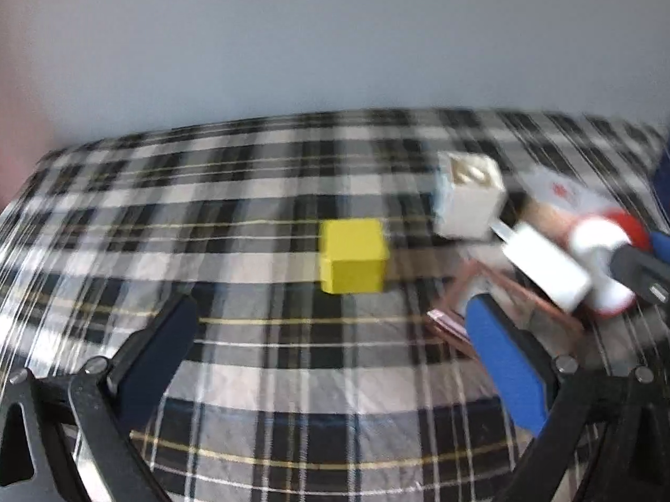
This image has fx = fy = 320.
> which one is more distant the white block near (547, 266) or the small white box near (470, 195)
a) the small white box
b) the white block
a)
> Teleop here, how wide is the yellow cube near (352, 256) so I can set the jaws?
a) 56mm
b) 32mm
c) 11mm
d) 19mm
b)
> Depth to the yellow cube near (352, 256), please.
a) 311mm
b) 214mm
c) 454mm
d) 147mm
d)
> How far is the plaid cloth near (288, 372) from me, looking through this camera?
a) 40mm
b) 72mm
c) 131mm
c)
